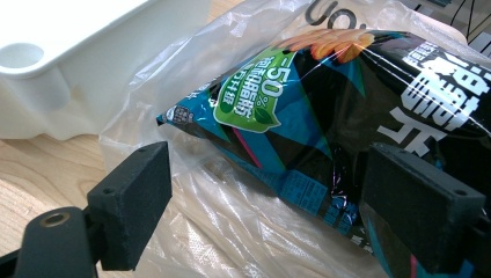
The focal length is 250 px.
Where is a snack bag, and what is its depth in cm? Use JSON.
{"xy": [339, 89], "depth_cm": 12.1}
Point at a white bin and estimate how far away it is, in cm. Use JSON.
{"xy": [77, 44], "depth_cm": 10.7}
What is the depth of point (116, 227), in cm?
6.3
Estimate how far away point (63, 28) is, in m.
0.114
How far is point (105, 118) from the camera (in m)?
0.163
